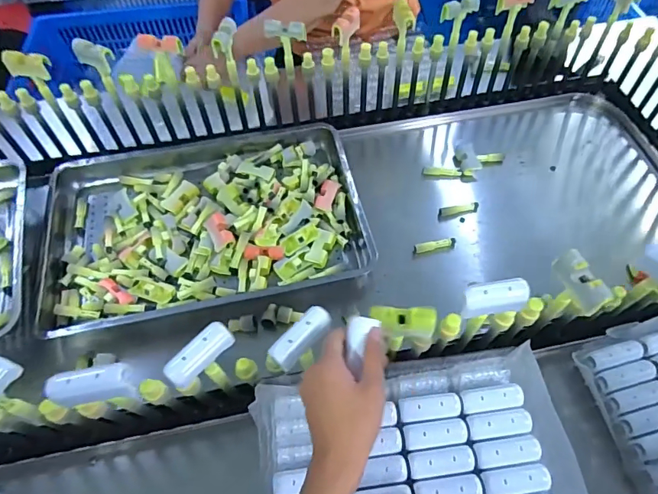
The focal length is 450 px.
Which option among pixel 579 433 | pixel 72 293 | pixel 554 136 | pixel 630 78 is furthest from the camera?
pixel 554 136

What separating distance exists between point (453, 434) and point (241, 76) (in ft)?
2.678

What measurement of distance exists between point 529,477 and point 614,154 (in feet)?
2.715

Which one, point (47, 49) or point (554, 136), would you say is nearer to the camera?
point (554, 136)

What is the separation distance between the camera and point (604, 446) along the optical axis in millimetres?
631

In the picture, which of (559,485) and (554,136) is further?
(554,136)

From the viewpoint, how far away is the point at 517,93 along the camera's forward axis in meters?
1.063

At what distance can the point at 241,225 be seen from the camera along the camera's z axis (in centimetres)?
84.9

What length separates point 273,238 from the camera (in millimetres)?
831

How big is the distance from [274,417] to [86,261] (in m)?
0.513

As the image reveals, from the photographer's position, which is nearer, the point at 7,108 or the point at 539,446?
the point at 539,446

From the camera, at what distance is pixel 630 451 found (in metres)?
0.599

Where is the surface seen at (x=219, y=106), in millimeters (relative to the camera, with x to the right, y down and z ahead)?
(-227, -292, 957)

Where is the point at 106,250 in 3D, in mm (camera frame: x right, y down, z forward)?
(-413, 8, 850)

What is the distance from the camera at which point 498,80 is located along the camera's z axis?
101.4 cm

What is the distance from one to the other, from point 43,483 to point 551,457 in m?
0.729

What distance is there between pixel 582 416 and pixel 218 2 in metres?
1.263

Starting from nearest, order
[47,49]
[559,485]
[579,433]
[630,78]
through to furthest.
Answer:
[559,485] < [579,433] < [630,78] < [47,49]

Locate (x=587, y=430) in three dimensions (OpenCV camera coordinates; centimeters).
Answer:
(39.3, 27.9, 65.1)

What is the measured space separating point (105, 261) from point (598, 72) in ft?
3.702

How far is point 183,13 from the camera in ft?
5.564

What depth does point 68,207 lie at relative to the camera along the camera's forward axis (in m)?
0.911

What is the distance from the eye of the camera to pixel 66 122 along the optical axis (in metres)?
0.923
